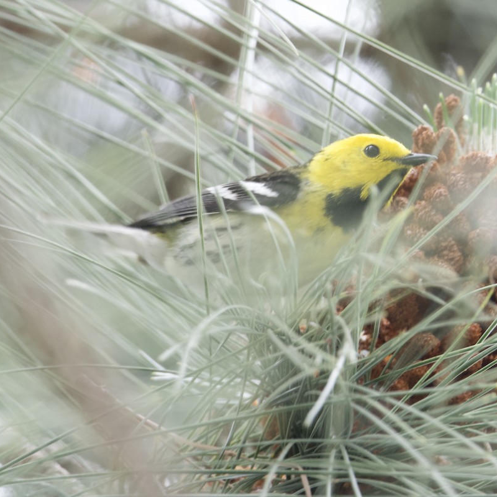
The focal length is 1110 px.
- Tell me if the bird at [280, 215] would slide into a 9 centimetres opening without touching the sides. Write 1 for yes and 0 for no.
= 1
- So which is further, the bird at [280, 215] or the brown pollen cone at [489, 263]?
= bird
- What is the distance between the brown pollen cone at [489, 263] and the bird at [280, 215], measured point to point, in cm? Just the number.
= 11.5
